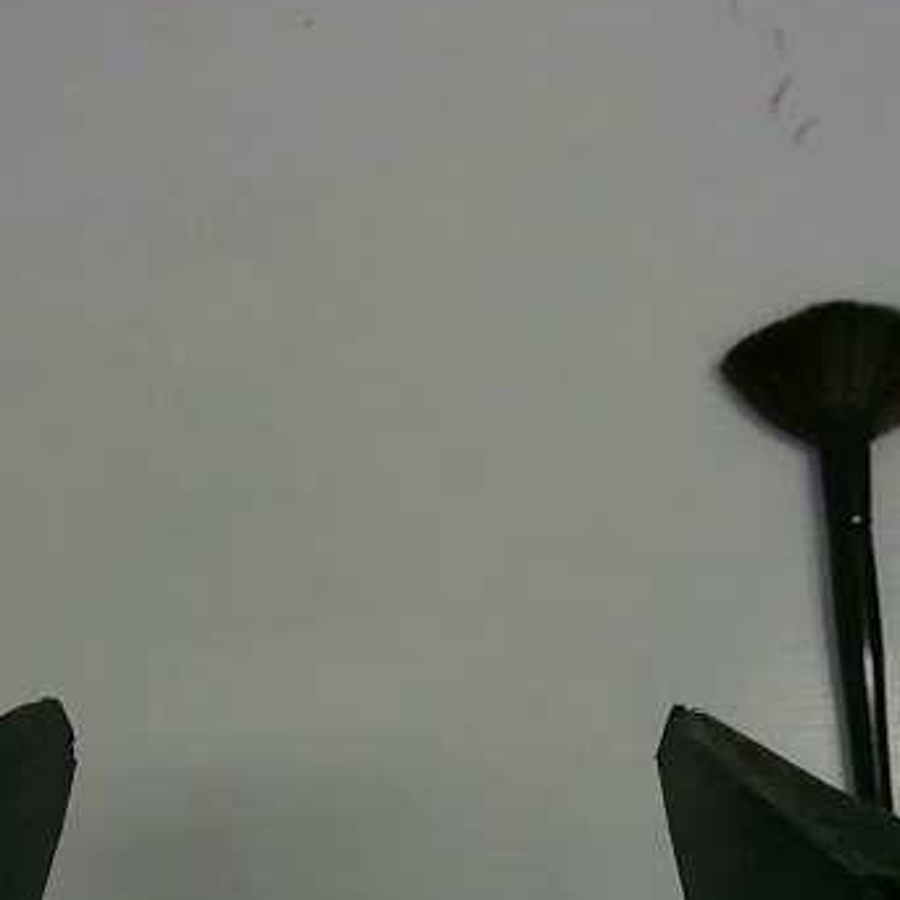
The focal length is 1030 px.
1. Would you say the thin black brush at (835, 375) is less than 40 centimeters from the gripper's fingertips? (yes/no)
yes
